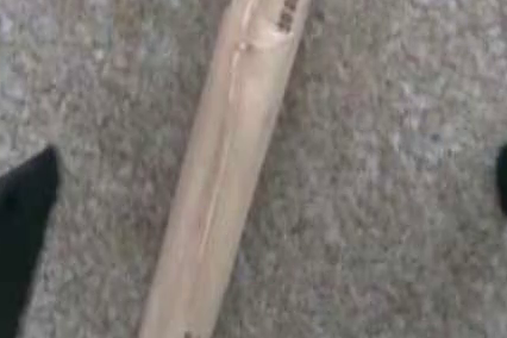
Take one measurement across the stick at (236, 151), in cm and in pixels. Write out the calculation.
Real span ≈ 1.5 cm
Endpoints: (189, 138), (262, 159)
Span in the image = √((262 - 189)² + (159 - 138)²) = 76 px
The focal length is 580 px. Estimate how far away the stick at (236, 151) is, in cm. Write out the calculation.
Distance = focal length · real span / span in the image = 580 · 1.5 / 76 = 11.4 cm
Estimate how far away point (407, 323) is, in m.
0.122
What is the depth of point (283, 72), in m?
0.115
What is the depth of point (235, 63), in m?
0.111
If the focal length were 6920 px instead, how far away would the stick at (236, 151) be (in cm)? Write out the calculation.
Distance = focal length · real span / span in the image = 6920 · 1.5 / 76 = 136.6 cm
